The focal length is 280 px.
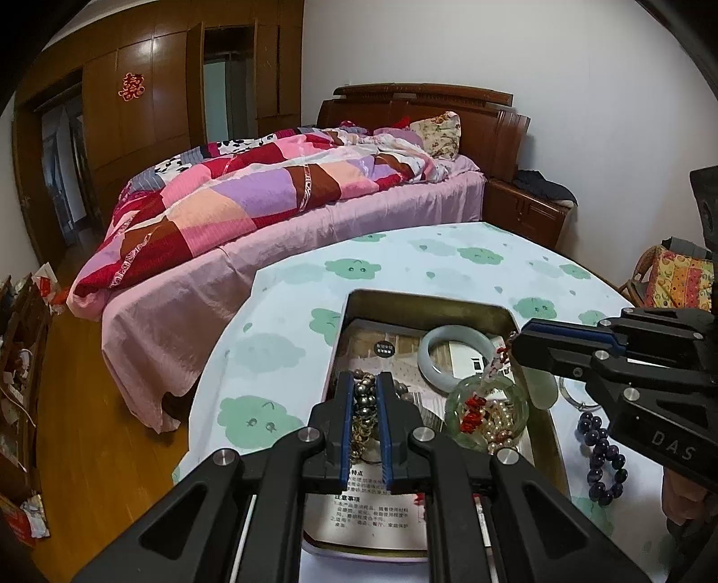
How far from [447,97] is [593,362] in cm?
214.7

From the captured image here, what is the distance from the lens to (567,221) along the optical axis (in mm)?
1235

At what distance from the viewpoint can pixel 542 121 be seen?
1.19 metres

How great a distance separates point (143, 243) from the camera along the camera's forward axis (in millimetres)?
558

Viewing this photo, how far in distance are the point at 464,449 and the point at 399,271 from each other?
0.28 metres

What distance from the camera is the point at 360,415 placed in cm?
11.9

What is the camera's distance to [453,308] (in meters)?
0.24

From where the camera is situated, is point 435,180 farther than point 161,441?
Yes

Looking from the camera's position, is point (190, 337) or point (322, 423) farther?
point (190, 337)

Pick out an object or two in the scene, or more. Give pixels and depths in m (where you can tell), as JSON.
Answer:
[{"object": "table", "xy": [449, 265], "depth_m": 0.353}, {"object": "tin", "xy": [429, 305], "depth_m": 0.239}, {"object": "bead strand", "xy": [362, 395]}]

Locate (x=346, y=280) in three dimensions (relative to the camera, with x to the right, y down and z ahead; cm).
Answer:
(-1.8, -3.2, 31.4)

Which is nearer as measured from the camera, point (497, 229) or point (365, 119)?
point (497, 229)

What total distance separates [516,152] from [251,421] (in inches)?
73.54

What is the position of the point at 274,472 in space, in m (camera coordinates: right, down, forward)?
(-0.023, 0.043, 0.061)

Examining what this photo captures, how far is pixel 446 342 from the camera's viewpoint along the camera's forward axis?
0.828 feet

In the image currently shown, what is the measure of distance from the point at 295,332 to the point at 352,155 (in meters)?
1.12

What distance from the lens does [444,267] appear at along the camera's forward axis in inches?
13.67

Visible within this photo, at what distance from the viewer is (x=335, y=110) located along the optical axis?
218.7cm
